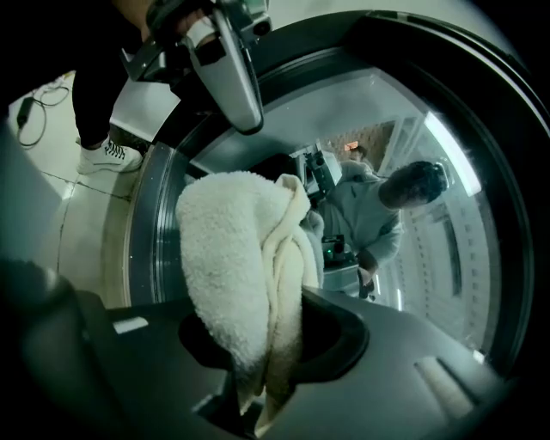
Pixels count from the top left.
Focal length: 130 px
Operator: From this vantage point, how far off is the spot at pixel [299, 244]? (Unit: mm) Format: JSON
Robot: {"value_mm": 86}
Operator: How far do you reckon the spot at pixel [396, 195] is from the spot at pixel [299, 244]? (Unit: mm) Format: JSON
Robot: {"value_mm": 473}
Operator: How far away does the spot at pixel [249, 265] sit from the point where this was shot? (Unit: mm) Format: JSON
Robot: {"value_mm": 60}
Operator: Which one's further back, the spot at pixel [284, 221] or the spot at pixel [396, 195]? Format: JSON
Robot: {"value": "spot at pixel [396, 195]"}
Operator: is the spot at pixel [252, 242] more distant from the lens than the spot at pixel [368, 262]
Format: JSON
Robot: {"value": false}
Operator: What's the depth of the spot at pixel [381, 183] in this frame? (Unit: mm) Format: JSON
Robot: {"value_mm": 406}
